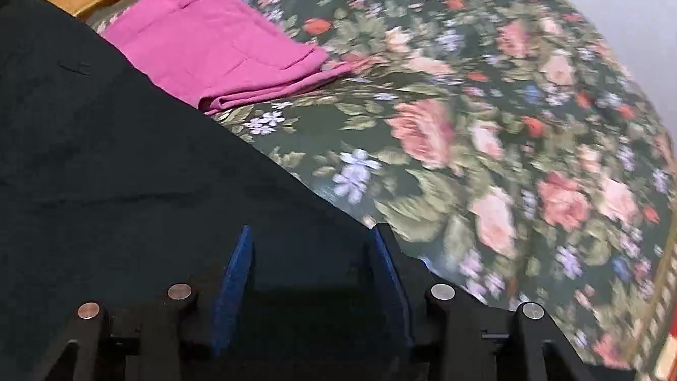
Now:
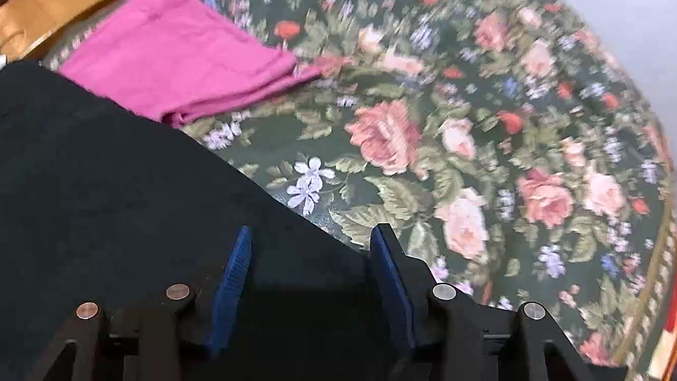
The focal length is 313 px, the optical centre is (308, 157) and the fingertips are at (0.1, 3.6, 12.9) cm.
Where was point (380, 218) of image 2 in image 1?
[421, 210]
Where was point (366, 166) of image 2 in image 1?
[407, 158]
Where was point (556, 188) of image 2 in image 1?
[573, 192]
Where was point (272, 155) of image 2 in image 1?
[317, 144]
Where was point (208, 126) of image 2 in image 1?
[247, 113]
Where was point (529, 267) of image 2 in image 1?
[547, 267]
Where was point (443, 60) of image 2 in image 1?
[468, 65]
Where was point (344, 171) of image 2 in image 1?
[387, 162]
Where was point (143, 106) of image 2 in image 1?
[174, 91]
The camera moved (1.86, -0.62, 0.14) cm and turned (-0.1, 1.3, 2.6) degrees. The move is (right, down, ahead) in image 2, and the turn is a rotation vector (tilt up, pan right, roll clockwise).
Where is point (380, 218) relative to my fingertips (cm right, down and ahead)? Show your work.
In image 1: (421, 210)
Lens distortion: too large to triangulate
Depth by eye ≈ 14.6 cm
Right of the camera = (x - centre x) · depth / focal length = (380 - 308) · 14.6 / 313 = 3.4 cm
Down from the camera = (y - centre y) · depth / focal length = (218 - 157) · 14.6 / 313 = 2.8 cm
From the fingertips = (right, down, depth) - fingertips = (3.4, 2.8, 14.6) - (0.1, 3.6, 12.9) = (3.3, -0.8, 1.7) cm
Between the fingers? no
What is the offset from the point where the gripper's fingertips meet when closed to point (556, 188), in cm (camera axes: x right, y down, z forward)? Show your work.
In image 1: (573, 192)
Lens distortion: too large to triangulate
Depth by eye ≈ 21.4 cm
Right of the camera ≈ 22.1 cm
Down from the camera ≈ 2.7 cm
From the fingertips = (right, down, depth) - fingertips = (22.1, 2.7, 21.4) - (0.1, 3.6, 12.9) = (22.0, -0.9, 8.5) cm
Between the fingers? no
